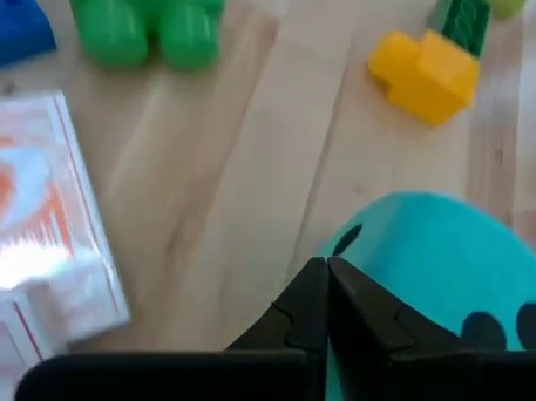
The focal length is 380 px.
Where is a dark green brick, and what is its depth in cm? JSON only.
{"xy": [459, 20], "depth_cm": 23.8}
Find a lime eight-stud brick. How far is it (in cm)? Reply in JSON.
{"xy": [122, 18], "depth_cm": 15.4}
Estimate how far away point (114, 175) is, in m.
0.161
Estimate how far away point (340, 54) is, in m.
0.224
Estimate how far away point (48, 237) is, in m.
0.131
